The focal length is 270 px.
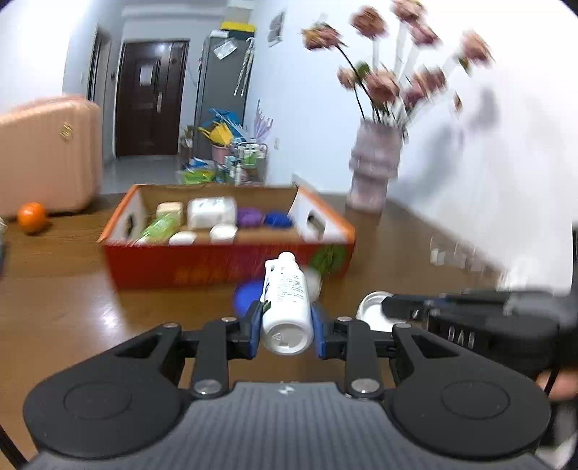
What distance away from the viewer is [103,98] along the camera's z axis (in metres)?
2.896

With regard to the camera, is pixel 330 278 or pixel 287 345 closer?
pixel 287 345

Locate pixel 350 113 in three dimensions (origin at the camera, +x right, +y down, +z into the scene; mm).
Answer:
(282, -574, 1102)

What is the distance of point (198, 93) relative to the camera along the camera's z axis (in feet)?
8.447

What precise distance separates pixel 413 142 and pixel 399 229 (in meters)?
0.350

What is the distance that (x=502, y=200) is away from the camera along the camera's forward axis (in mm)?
506

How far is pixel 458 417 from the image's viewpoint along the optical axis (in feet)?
0.130

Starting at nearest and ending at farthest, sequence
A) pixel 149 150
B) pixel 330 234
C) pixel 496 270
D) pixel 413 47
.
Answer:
pixel 330 234, pixel 496 270, pixel 413 47, pixel 149 150

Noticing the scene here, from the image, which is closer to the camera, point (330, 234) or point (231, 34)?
point (330, 234)

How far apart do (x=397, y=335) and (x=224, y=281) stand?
10.49 inches

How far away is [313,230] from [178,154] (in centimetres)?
453.6

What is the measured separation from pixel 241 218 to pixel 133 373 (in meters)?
0.434

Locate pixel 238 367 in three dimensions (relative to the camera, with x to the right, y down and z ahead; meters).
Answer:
(-0.047, 0.119, 0.233)

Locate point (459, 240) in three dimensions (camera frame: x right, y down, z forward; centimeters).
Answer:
(46.0, 0.1, 62.0)

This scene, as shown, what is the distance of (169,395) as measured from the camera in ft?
0.166

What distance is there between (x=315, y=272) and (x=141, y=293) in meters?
0.229

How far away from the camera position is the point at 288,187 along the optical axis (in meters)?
0.538

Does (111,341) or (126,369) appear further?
(111,341)

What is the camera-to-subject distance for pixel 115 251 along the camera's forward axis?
258mm

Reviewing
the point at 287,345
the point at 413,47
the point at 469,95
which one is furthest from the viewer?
the point at 413,47

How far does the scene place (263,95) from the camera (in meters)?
2.192

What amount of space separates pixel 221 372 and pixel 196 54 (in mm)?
4911

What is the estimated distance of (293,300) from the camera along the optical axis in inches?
5.29
